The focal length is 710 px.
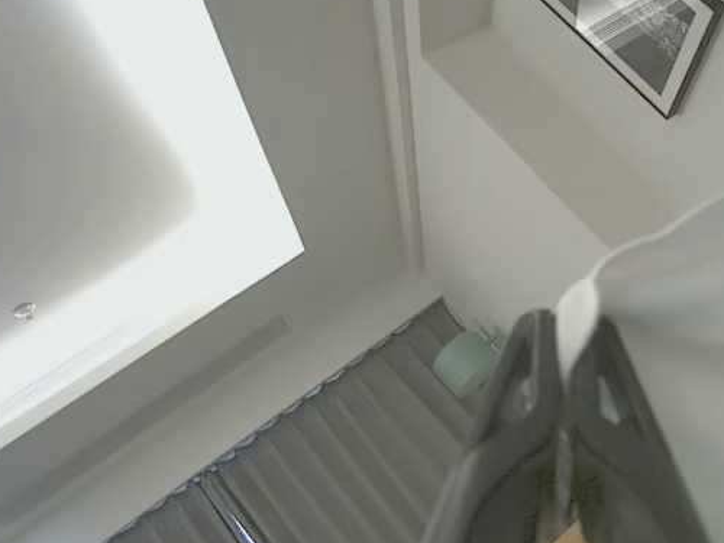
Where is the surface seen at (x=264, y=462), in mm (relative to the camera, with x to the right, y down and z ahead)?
(-462, 953, 3764)

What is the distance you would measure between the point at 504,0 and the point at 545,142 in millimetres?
470

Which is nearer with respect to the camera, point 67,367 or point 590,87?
point 590,87

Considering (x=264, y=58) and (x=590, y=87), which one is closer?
(x=590, y=87)

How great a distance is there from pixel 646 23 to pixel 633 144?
1.499 feet

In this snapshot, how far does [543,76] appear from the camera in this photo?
2.23m

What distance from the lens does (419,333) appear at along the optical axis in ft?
12.98

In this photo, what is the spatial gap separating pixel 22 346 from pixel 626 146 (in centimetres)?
228.8

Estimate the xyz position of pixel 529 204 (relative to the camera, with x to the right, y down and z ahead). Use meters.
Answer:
(0.538, -0.220, 2.271)

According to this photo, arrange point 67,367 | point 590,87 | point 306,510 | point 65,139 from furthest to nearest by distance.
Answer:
point 306,510, point 67,367, point 65,139, point 590,87

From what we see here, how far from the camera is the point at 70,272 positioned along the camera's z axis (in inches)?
110.25

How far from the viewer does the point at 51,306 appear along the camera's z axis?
9.435ft

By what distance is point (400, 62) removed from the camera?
247.4cm

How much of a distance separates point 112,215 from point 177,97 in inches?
20.22

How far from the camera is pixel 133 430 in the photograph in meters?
3.71

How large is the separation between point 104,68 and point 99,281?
0.98 meters

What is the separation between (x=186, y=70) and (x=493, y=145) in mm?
938

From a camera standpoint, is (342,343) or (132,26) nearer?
(132,26)

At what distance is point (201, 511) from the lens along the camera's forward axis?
3.70 metres

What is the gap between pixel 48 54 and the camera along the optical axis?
205.7 centimetres

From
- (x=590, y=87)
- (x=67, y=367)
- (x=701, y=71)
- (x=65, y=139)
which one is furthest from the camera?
(x=67, y=367)

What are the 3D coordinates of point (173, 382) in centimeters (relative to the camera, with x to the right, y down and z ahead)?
(-82.5, 50.9, 354.9)

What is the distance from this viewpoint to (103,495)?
3.72 metres
